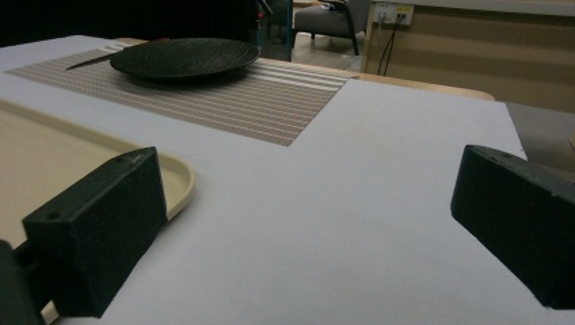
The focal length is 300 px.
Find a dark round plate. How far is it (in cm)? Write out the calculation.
Location: (185, 58)
Opposite edges: (111, 64), (258, 53)
Span in the image = √((258 - 111)² + (64 - 53)²) = 147 px
Physical span ≈ 20.1 cm
Depth = focal length · physical span / span in the image = 300 · 20.1 / 147 = 41.0 cm
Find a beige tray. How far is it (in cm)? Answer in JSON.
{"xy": [61, 163], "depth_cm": 23.2}
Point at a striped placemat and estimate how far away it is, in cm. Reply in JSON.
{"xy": [224, 98], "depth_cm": 35.5}
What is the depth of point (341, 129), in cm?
29.3
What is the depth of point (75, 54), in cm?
50.3
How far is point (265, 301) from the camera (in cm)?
14.5
